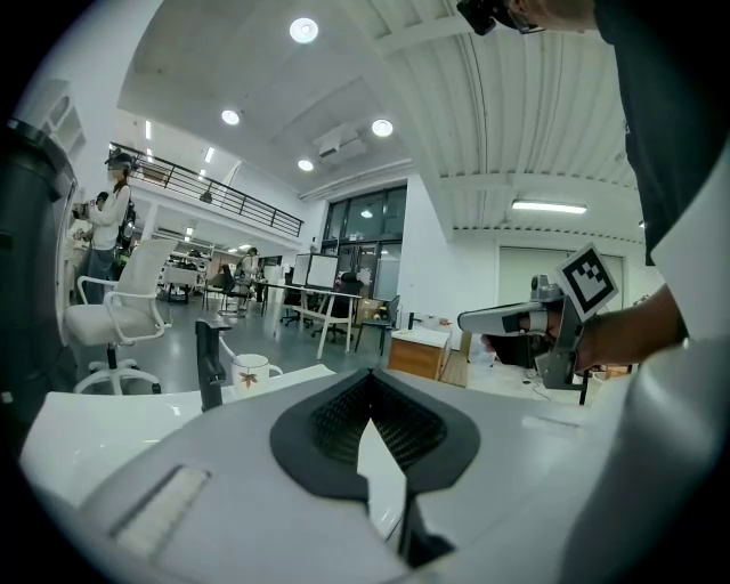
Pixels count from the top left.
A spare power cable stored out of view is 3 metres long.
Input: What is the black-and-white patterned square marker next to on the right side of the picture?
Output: It is next to a person's hand and wrist, on the device being held.
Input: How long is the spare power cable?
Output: The spare power cable is 3 metres long.
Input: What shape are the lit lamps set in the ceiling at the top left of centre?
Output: The lamps are round.
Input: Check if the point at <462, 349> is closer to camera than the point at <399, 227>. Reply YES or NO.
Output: YES.
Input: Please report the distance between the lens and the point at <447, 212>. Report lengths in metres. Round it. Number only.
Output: 2.8
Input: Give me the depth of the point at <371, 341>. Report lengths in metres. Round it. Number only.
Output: 2.8
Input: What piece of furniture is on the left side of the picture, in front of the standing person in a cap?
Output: It is a white office chair with armrests and wheels.
